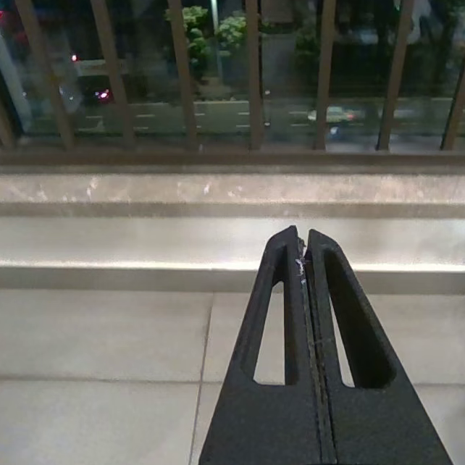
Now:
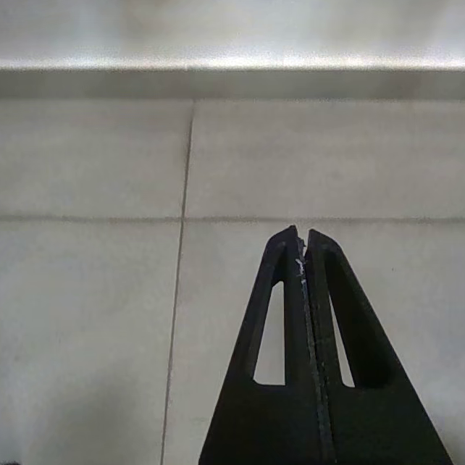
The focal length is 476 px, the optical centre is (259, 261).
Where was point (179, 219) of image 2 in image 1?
[198, 382]
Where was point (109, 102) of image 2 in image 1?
[148, 293]
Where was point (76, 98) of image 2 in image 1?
[123, 290]
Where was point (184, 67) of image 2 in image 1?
[208, 269]
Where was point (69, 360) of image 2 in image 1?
out of view
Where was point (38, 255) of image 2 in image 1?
[80, 408]
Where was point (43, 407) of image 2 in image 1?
out of view
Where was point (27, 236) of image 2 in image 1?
[72, 393]
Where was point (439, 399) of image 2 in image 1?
out of view
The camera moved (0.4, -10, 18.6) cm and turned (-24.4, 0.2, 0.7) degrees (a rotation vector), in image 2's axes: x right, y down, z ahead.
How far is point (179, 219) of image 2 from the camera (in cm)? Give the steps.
Same point in image 1: (198, 382)
Lens distortion: small
Corrected for the turn = (198, 382) rotated by (24.4, -0.2, -0.7) degrees = (197, 177)
Disparity in y = 177 − 219 = -42 px
Pixels from centre = 177 − 261 = -84 px
Depth = (focal length × move down − pixels from centre × move ahead) ÷ disparity = (476 × (-10) − (-84) × 18.6) ÷ (-42) = (-4760 − (-1562.4)) ÷ (-42) = -3197.6 ÷ (-42) = 76.1 cm
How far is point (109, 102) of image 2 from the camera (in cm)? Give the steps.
Same point in image 1: (148, 293)
Lens distortion: small
Corrected for the turn = (148, 293) rotated by (24.4, -0.2, -0.7) degrees = (138, 84)
Disparity in x = 138 − 109 = 29 px
Pixels from centre = 138 − 259 = -121 px
Depth = (focal length × move right − pixels from centre × move ahead) ÷ disparity = (476 × 0.4 − (-121) × 18.6) ÷ 29 = (190.4 − (-2250.6)) ÷ 29 = 2441 ÷ 29 = 84.2 cm
